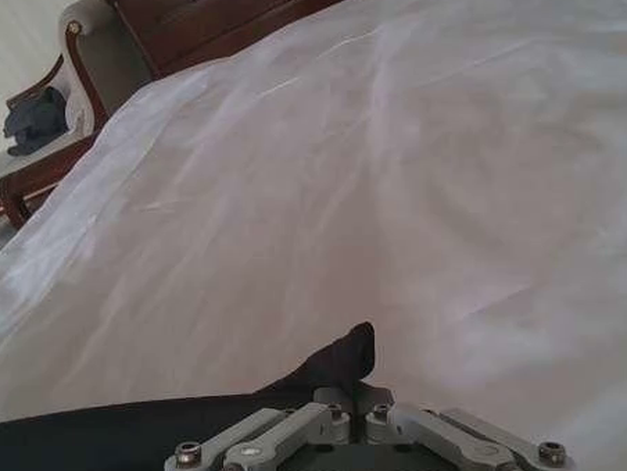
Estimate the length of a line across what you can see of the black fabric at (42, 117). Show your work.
Physical size: about 37.4 cm
Edge pixels: (6, 136), (64, 107)
Size in the image = sqrt((64 - 6)^2 + (136 - 107)^2) = 65 px
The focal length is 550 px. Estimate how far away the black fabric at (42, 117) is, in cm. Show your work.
Distance = focal length * physical size / size in the image = 550 * 37.4 / 65 = 316.5 cm
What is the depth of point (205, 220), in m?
0.582
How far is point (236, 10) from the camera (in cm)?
264.8
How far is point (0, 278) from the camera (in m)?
0.768
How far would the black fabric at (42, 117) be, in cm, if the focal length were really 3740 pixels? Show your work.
Distance = focal length * physical size / size in the image = 3740 * 37.4 / 65 = 2151.9 cm
